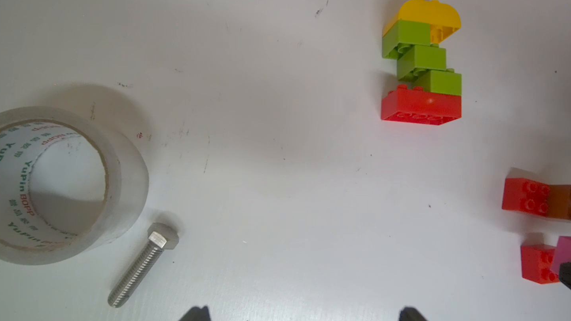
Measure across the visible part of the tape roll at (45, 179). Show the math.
Real span ≈ 9.4 cm
Edges: (21, 107), (71, 256)
Span in pixels = √((71 − 21)² + (256 − 107)²) = 157 px
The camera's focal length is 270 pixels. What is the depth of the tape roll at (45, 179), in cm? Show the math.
Depth = focal length × real span / span in pixels = 270 × 9.4 / 157 = 16.2 cm
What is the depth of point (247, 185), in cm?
23.5
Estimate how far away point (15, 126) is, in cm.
17.0
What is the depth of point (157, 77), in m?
0.227
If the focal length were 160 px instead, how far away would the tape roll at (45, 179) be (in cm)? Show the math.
Depth = focal length × real span / span in pixels = 160 × 9.4 / 157 = 9.6 cm
